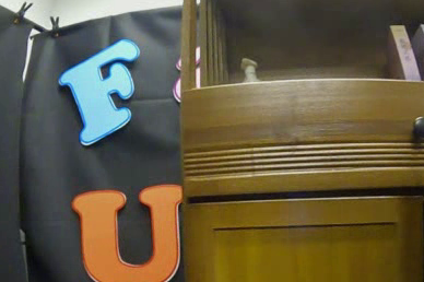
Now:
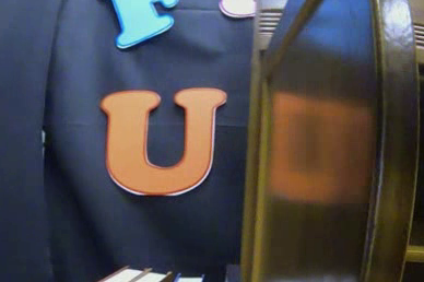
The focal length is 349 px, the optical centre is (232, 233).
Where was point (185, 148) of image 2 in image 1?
[153, 245]
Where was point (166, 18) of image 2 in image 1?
[124, 111]
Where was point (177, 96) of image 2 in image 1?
[141, 195]
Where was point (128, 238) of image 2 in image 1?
out of view
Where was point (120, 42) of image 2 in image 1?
[84, 138]
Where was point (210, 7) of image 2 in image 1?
[164, 95]
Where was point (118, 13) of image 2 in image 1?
[79, 106]
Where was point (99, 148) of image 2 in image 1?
[76, 247]
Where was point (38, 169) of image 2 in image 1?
[21, 268]
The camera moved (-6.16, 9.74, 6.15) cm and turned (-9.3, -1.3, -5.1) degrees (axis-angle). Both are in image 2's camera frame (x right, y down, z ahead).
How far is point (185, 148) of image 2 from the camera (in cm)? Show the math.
Match in image 1: (153, 245)
Lens distortion: too large to triangulate
Depth ≈ 79.3 cm
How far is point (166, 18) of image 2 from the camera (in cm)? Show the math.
Match in image 1: (124, 111)
Lens distortion: too large to triangulate
Depth ≈ 71.7 cm
